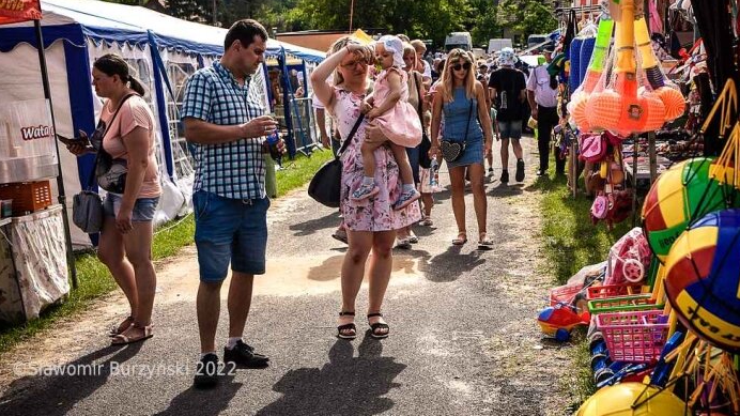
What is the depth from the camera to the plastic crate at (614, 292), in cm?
458.6
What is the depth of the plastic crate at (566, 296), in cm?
554.3
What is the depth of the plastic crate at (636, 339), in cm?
370.1
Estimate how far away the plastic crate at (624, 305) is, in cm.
402.0
